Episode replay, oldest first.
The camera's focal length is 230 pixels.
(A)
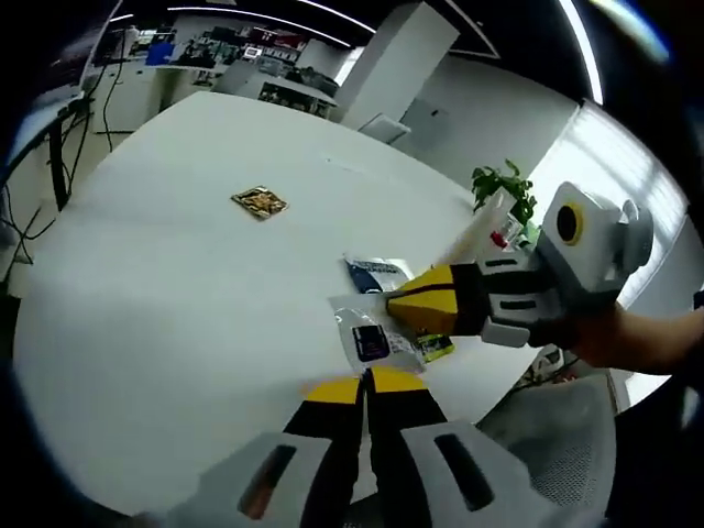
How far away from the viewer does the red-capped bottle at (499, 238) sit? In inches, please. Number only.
11.6
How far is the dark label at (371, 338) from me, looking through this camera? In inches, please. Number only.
5.6
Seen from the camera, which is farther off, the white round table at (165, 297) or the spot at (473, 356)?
spot at (473, 356)
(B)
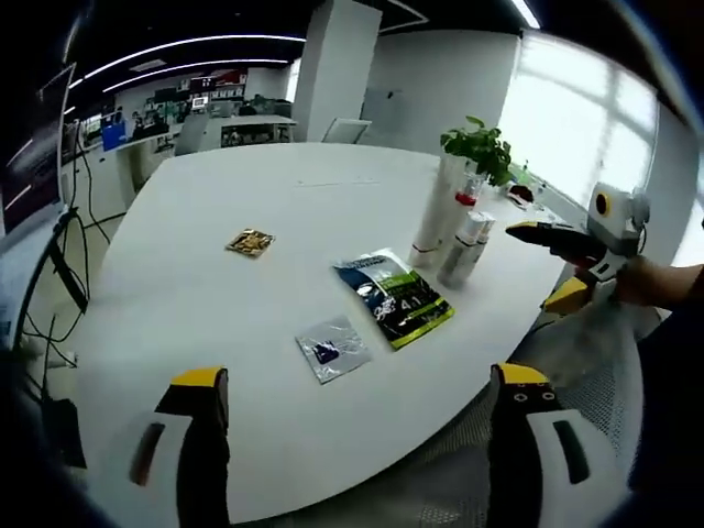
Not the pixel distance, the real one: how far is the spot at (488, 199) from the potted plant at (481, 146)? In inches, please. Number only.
9.6
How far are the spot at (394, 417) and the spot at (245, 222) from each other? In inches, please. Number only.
15.4
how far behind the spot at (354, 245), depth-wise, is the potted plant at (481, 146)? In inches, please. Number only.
17.3
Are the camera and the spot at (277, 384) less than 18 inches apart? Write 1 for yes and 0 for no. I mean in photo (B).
1
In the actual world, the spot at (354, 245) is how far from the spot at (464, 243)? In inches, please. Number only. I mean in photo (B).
7.2
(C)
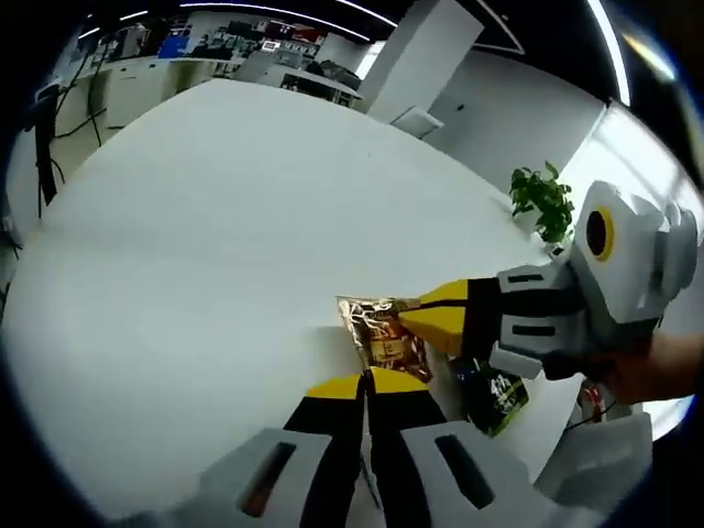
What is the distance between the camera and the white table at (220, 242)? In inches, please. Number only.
6.2
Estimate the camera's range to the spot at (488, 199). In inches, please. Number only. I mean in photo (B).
35.1
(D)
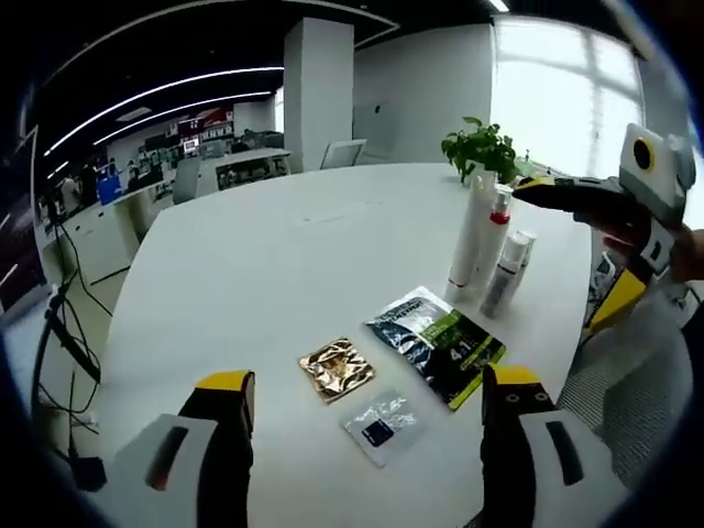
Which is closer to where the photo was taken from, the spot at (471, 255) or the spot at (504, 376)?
spot at (504, 376)
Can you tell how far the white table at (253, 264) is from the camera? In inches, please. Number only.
15.6
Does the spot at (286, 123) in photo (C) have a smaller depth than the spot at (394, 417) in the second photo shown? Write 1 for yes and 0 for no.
0
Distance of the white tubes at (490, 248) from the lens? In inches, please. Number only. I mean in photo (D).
11.5
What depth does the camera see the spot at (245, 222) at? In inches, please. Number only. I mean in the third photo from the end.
15.6
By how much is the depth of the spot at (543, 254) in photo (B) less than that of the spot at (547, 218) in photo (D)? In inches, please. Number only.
5.0
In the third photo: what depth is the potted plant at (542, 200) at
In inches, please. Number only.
27.3
